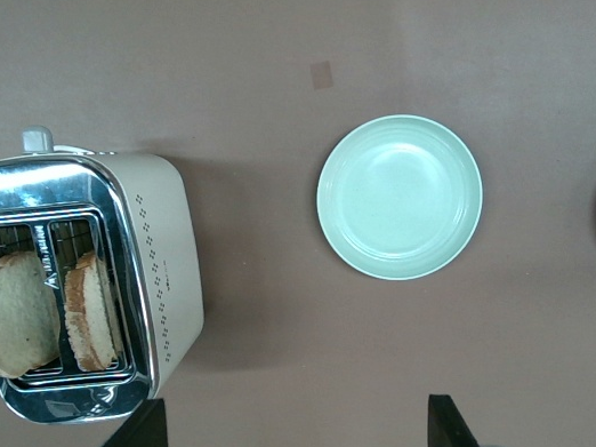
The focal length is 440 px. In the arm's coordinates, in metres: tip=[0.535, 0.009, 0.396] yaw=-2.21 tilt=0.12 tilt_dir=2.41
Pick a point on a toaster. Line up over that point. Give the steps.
Toaster: pixel (58, 202)
Spot straight below the gripper: (322, 227)
Offset right in the picture ≈ -0.217 m
Offset up in the picture ≈ 0.053 m
Picture right, in the arm's axes = (cos(yaw), sin(yaw)) = (cos(-2.21), sin(-2.21)) = (-0.597, -0.803)
Picture up, in the arm's axes = (-sin(yaw), cos(yaw)) = (0.803, -0.597)
Move = offset right × picture right + offset up × picture up = -0.217 × (-0.597, -0.803) + 0.053 × (0.803, -0.597) = (0.172, 0.143) m
Target = tip + move = (0.535, 0.009) + (0.172, 0.143) = (0.707, 0.152) m
Distance to move = √(0.172² + 0.143²) = 0.224 m
Lined up to begin with (within 0.02 m)? 0.224 ≥ 0.02, so no
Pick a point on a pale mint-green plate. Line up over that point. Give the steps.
Pale mint-green plate: pixel (399, 193)
Spot straight below the gripper: (322, 227)
Offset right in the picture ≈ 0.094 m
Offset up in the picture ≈ 0.036 m
Picture right, in the arm's axes = (cos(yaw), sin(yaw)) = (cos(-2.21), sin(-2.21)) = (-0.597, -0.803)
Picture up, in the arm's axes = (-sin(yaw), cos(yaw)) = (0.803, -0.597)
Move = offset right × picture right + offset up × picture up = 0.094 × (-0.597, -0.803) + 0.036 × (0.803, -0.597) = (-0.027, -0.097) m
Target = tip + move = (0.535, 0.009) + (-0.027, -0.097) = (0.508, -0.088) m
Distance to move = √((-0.027)² + (-0.097)²) = 0.101 m
Lined up to begin with (within 0.02 m)? 0.101 ≥ 0.02, so no
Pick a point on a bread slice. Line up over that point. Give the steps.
Bread slice: pixel (8, 309)
Spot straight below the gripper: (322, 227)
Offset right in the picture ≈ -0.265 m
Offset up in the picture ≈ -0.035 m
Picture right, in the arm's axes = (cos(yaw), sin(yaw)) = (cos(-2.21), sin(-2.21)) = (-0.597, -0.803)
Picture up, in the arm's axes = (-sin(yaw), cos(yaw)) = (0.803, -0.597)
Move = offset right × picture right + offset up × picture up = -0.265 × (-0.597, -0.803) + (-0.035) × (0.803, -0.597) = (0.130, 0.234) m
Target = tip + move = (0.535, 0.009) + (0.130, 0.234) = (0.665, 0.243) m
Distance to move = √(0.130² + 0.234²) = 0.268 m
Lined up to begin with (within 0.02 m)? 0.268 ≥ 0.02, so no
